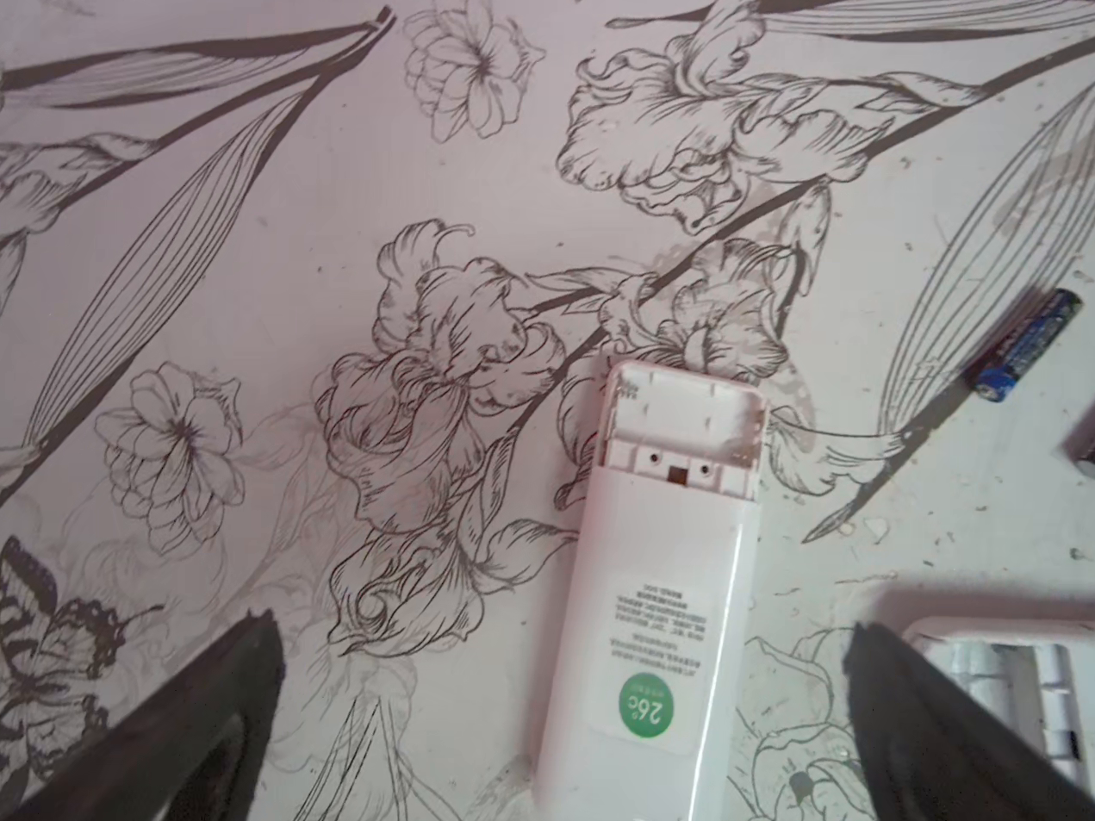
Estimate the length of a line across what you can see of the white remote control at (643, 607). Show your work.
Real size ≈ 5.4 cm
Edge pixels: (568, 597), (747, 621)
Apparent size = sqrt((747 - 568)^2 + (621 - 597)^2) = 181 px
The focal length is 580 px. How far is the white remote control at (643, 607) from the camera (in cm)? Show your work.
Depth = focal length * real size / apparent size = 580 * 5.4 / 181 = 17.3 cm
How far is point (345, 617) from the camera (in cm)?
19.5
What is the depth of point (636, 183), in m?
0.22
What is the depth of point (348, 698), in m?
0.19
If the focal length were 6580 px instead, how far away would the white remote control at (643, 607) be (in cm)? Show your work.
Depth = focal length * real size / apparent size = 6580 * 5.4 / 181 = 196.3 cm
